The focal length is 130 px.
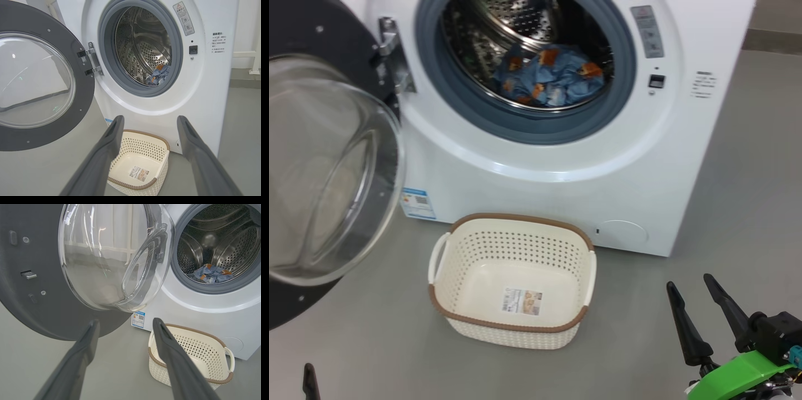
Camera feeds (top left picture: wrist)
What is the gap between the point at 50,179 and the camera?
2.123ft

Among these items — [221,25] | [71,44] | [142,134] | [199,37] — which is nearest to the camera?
[221,25]

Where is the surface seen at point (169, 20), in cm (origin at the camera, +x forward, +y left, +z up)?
(32.3, -9.8, 19.6)

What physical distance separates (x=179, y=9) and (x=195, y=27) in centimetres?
5.6

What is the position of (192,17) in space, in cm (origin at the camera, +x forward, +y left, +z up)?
(28.9, -14.3, 18.8)

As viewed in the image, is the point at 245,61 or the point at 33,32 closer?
the point at 33,32

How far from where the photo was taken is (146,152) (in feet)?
1.94

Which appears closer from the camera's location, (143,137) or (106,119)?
(143,137)

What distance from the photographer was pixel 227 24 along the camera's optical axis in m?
0.25

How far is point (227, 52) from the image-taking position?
268mm

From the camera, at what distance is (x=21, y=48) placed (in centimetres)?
39.6

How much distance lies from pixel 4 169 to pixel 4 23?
82.5 cm

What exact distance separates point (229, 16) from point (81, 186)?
0.35m

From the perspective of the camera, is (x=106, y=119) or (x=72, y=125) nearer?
(x=72, y=125)

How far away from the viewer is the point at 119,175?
556 mm

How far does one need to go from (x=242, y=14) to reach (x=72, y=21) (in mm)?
879

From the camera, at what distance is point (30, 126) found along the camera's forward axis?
0.46m

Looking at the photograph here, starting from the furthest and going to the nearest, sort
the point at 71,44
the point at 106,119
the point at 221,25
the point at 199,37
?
1. the point at 106,119
2. the point at 71,44
3. the point at 199,37
4. the point at 221,25

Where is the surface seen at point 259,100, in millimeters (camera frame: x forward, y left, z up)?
(653, -723, -17)

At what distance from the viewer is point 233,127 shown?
56.6 centimetres

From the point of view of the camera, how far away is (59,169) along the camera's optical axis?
2.249 ft

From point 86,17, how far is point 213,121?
1.731 ft

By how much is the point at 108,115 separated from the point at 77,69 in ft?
0.92
